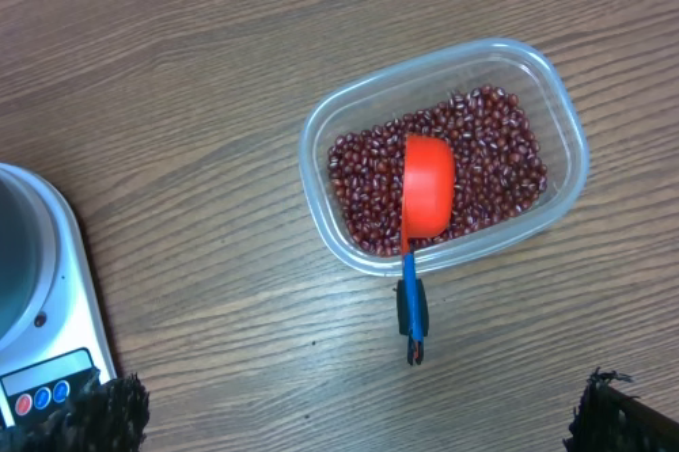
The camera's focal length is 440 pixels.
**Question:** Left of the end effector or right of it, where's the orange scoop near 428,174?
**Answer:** Right.

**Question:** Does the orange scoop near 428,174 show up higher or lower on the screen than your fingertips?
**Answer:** Higher.

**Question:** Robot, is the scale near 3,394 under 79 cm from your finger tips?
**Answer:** Yes.

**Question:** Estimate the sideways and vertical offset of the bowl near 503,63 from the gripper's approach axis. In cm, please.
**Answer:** 8.1 cm to the right, 5.9 cm up.

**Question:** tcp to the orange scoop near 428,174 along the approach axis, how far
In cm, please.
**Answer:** 17.2 cm.

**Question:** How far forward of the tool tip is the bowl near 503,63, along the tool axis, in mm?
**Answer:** 214 mm.

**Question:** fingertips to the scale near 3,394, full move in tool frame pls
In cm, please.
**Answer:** 25.5 cm to the left, 15.3 cm down, 16.1 cm forward.

